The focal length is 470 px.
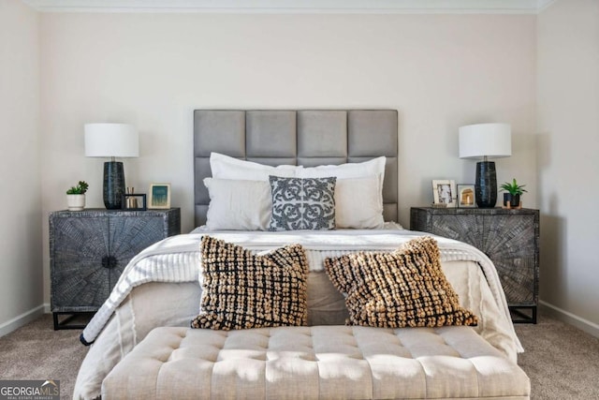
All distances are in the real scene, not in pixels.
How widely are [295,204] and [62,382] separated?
1.60 meters

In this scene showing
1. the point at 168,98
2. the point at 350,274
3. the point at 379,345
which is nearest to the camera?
the point at 379,345

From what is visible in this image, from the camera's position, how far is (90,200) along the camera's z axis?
3.74m

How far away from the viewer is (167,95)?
375cm

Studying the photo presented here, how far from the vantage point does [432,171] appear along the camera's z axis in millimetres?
3820

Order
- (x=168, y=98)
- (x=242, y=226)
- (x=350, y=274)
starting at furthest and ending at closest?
(x=168, y=98)
(x=242, y=226)
(x=350, y=274)

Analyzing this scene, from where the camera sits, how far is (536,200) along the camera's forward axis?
3795 millimetres

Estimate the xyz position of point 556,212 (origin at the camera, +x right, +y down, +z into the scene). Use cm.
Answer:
(194, 9, 353)

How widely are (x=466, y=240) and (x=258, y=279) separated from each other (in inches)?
76.9

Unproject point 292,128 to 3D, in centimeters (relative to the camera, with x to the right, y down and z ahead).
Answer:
(-6, -57, 371)

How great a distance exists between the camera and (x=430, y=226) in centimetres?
332

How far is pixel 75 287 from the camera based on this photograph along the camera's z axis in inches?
126

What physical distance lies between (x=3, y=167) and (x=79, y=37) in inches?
48.4

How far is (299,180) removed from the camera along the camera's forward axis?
3143 millimetres

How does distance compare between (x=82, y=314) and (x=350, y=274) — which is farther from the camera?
(x=82, y=314)

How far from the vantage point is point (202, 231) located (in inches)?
120

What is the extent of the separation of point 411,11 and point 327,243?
244cm

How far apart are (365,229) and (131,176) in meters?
1.95

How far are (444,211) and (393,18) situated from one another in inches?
64.9

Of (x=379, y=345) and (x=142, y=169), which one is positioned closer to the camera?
(x=379, y=345)

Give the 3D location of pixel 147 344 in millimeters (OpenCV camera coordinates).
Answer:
(-534, 506, 1638)

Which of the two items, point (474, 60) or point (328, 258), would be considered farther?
point (474, 60)

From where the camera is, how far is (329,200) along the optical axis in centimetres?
307
